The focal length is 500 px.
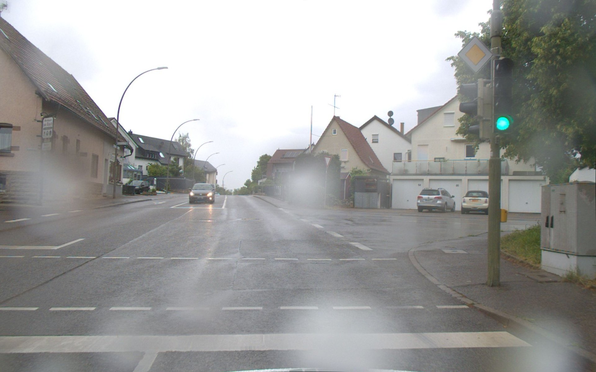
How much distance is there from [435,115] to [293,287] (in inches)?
1511

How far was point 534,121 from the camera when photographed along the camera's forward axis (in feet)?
36.3

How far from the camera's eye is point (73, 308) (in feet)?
20.0

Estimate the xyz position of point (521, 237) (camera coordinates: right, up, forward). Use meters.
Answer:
(4.89, -1.17, 11.22)

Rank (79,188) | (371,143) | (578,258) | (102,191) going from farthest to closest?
(371,143) → (102,191) → (79,188) → (578,258)

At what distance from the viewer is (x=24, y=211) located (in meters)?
23.1

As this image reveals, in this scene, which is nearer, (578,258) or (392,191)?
(578,258)

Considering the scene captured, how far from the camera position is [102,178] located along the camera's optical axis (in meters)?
38.6

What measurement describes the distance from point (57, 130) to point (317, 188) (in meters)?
15.5

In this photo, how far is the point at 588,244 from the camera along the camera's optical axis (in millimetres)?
7688

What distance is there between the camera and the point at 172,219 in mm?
20945

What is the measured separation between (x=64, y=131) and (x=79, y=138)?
3122 millimetres

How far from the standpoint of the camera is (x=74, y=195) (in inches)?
1277

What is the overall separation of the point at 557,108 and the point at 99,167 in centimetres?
3401

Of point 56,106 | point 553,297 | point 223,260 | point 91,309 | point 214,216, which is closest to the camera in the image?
point 91,309

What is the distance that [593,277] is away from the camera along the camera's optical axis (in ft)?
24.6

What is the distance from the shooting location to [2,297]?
6747 mm

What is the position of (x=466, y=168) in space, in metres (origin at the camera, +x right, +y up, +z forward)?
(13.81, 1.20, 42.22)

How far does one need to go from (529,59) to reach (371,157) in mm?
53518

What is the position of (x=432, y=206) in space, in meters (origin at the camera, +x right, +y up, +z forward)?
(8.28, -1.45, 31.94)

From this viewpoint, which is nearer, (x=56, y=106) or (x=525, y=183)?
(x=56, y=106)

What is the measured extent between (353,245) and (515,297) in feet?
21.1

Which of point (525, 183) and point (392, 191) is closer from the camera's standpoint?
point (525, 183)
